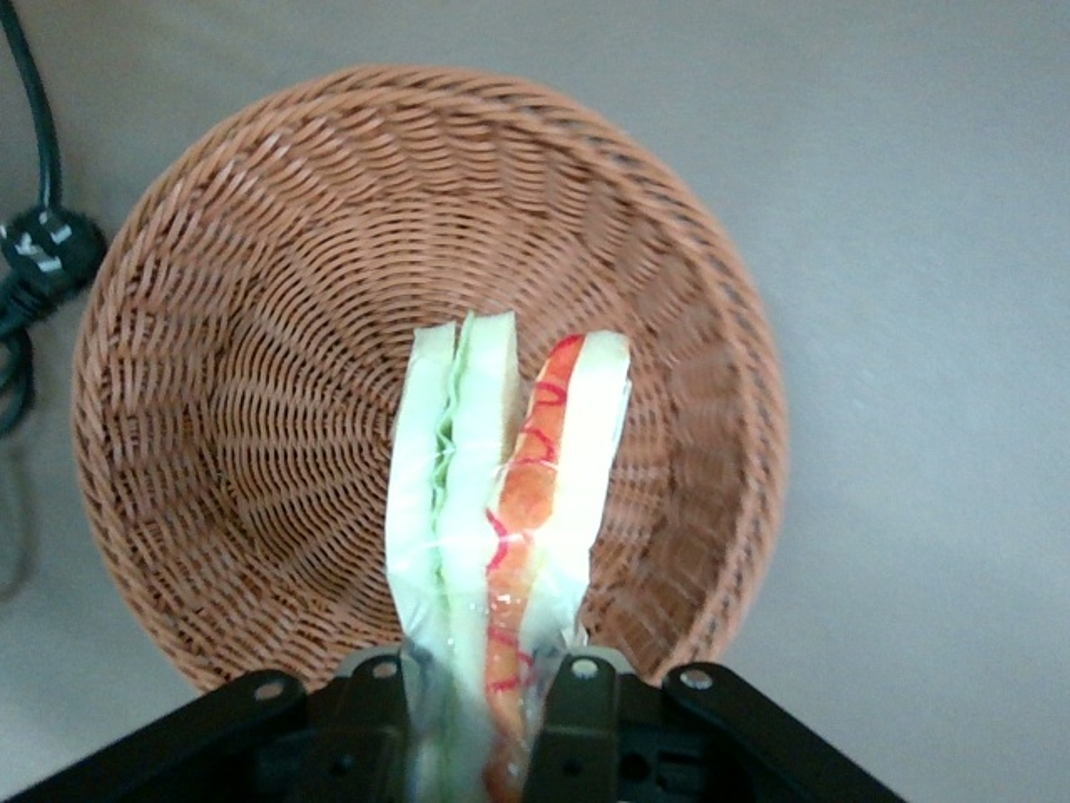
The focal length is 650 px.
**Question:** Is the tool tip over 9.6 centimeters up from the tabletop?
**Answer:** Yes.

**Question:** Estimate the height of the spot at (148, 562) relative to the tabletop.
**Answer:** 4.9 centimeters.

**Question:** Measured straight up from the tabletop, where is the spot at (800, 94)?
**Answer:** 0.0 centimeters.

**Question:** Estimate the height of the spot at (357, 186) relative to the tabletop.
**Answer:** 2.1 centimeters.

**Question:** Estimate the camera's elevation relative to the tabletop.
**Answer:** 30.2 centimeters.

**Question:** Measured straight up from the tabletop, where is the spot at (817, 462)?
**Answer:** 0.0 centimeters.

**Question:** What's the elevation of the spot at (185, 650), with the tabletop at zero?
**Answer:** 5.4 centimeters.

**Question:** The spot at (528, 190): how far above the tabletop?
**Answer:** 2.7 centimeters.

